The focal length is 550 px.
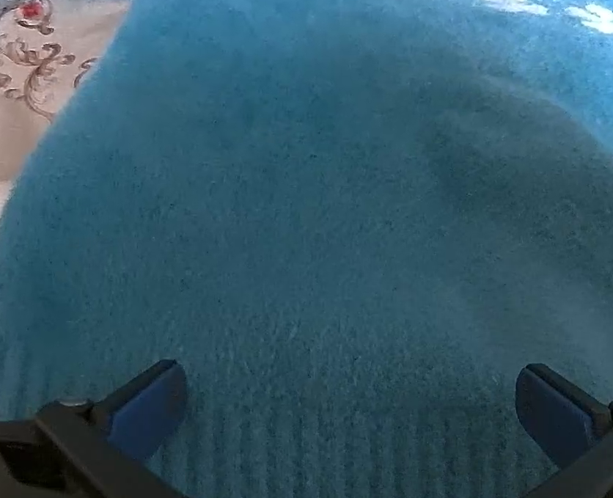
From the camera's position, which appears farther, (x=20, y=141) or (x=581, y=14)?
(x=581, y=14)

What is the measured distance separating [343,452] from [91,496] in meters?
0.10

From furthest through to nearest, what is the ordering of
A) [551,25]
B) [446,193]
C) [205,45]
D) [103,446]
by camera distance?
[551,25] → [205,45] → [446,193] → [103,446]

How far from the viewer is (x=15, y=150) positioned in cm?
23.0

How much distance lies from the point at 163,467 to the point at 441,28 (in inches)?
10.81

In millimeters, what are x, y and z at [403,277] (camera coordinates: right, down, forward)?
(34, 10, 192)

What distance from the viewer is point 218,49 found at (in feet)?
0.86

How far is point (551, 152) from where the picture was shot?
0.759 ft

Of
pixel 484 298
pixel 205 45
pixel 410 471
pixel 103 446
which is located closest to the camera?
pixel 103 446

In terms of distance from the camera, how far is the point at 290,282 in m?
0.19

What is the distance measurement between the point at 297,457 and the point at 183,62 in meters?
0.19

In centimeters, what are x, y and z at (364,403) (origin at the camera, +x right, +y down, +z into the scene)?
(1.7, 4.7, 16.2)

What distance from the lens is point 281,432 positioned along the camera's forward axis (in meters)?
0.15

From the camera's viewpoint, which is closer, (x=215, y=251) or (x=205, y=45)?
(x=215, y=251)

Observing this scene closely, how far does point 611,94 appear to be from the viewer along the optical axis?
0.28 meters

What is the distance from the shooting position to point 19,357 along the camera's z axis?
14.2 centimetres

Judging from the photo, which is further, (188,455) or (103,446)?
(188,455)

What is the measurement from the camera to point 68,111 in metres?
0.22

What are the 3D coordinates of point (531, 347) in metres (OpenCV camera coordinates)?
(0.078, 0.035, 0.177)

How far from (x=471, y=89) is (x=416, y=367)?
15.7 cm

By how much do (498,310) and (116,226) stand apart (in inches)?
5.51

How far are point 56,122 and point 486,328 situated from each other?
0.19 metres

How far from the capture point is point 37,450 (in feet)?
0.28
